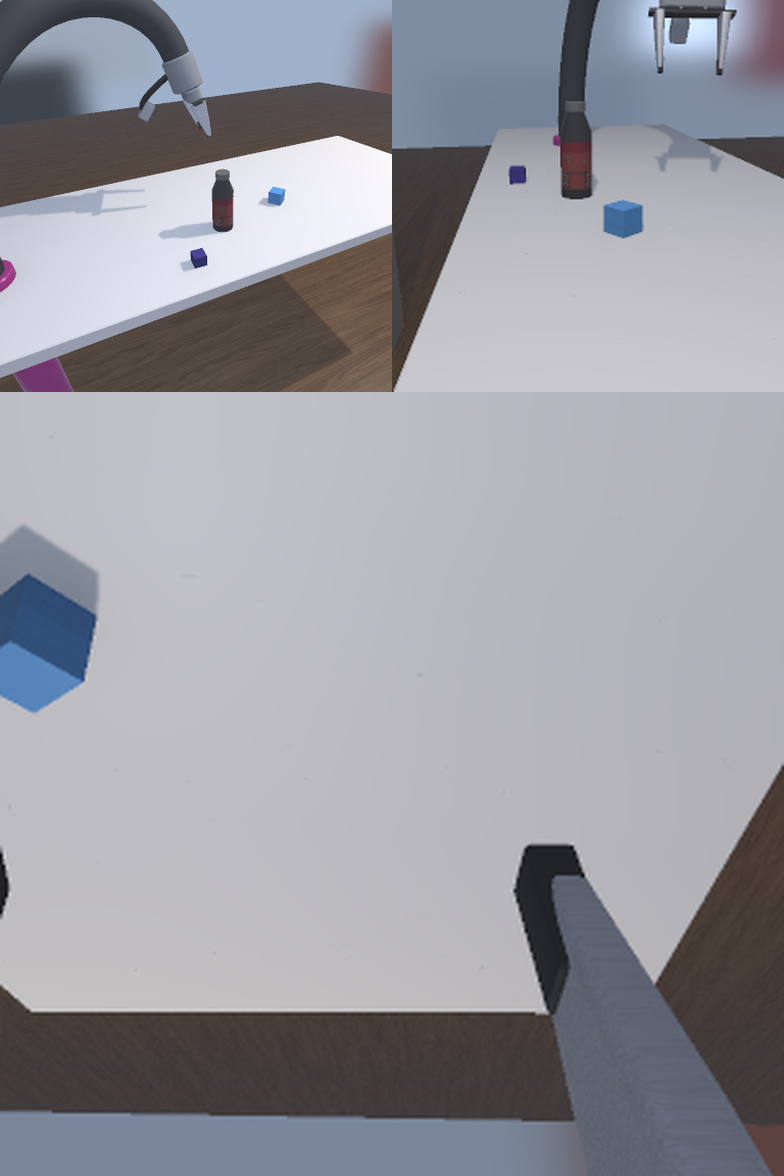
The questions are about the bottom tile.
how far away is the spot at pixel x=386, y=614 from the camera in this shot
Approx. 36.4 cm
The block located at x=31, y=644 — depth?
Approx. 32.6 cm
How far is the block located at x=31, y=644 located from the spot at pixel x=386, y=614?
Approx. 13.6 cm
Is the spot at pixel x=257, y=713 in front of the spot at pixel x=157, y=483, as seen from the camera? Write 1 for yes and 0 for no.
0
